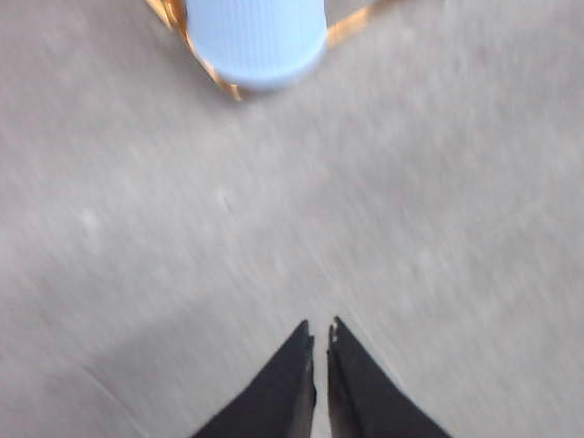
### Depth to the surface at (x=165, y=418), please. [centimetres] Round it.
25 centimetres

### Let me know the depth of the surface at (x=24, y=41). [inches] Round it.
14 inches

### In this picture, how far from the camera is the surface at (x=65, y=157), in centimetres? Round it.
32 centimetres

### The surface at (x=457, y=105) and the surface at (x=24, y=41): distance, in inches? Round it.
12 inches

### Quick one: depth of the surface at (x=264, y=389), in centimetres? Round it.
9 centimetres

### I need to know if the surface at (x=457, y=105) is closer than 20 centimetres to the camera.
no

